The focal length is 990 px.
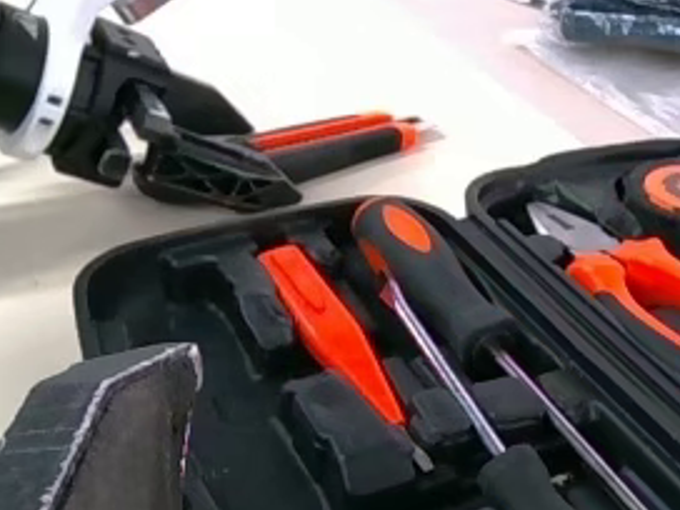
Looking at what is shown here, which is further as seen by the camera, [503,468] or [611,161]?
[611,161]

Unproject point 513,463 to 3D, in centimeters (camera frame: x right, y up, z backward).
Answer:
(4.5, -5.4, -24.8)

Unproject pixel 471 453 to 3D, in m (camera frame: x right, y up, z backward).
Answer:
(0.037, -0.055, -0.267)

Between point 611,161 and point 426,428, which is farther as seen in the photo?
point 611,161

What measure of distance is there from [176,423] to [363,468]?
0.169m

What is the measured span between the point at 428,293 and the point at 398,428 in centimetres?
6.1

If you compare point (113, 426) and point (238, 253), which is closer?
point (113, 426)

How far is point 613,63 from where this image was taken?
0.609 m

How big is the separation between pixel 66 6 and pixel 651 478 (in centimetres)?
27.7

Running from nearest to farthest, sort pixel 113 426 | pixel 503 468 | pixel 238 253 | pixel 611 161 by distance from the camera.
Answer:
1. pixel 113 426
2. pixel 503 468
3. pixel 238 253
4. pixel 611 161

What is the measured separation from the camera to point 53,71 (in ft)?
1.273

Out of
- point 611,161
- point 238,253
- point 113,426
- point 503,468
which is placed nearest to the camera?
point 113,426

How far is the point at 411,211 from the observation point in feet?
1.186

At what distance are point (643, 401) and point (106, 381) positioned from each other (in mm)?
219

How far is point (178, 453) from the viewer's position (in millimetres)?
96

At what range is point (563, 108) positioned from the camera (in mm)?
555

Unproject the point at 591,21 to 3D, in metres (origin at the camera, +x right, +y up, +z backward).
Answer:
(0.154, 0.142, -0.602)

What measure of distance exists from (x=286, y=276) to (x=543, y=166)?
128 mm

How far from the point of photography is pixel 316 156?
46.2 centimetres

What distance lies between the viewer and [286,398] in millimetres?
294

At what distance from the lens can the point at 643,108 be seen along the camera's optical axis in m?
0.542

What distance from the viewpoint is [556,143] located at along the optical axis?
0.514 meters

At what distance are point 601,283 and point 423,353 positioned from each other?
71 millimetres
